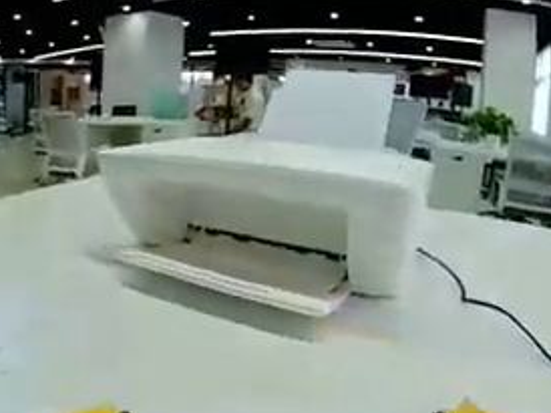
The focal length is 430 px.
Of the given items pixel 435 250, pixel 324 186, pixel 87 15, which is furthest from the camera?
pixel 87 15

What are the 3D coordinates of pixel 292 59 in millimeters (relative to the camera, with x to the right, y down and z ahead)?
(217, -1913, 5273)

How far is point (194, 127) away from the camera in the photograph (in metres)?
3.971

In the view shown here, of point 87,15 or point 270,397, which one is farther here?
point 87,15

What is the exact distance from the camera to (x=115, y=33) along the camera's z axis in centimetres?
501.4

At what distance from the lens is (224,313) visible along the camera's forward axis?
0.427m

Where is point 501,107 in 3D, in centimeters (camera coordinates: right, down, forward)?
(290.3, -129.8, 479.6)

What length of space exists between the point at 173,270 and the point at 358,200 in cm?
21.4

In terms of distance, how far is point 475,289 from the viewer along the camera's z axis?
505 mm

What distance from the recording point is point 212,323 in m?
0.405

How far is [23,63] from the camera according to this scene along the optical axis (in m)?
4.867

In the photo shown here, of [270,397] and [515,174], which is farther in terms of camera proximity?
[515,174]

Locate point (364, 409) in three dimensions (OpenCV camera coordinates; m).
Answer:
(0.067, 0.152, 0.285)

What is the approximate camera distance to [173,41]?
5339 millimetres

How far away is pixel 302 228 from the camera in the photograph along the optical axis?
49.8 centimetres

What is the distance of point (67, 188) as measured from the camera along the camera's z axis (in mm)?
953

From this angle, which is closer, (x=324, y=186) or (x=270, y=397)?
(x=270, y=397)

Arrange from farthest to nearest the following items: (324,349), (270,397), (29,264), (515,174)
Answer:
(515,174), (29,264), (324,349), (270,397)

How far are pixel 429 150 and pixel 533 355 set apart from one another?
8.912 ft

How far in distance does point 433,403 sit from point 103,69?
5711 mm

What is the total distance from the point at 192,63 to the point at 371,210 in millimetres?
5557

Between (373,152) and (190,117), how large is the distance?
395.6 cm

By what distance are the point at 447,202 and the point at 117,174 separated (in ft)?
9.147
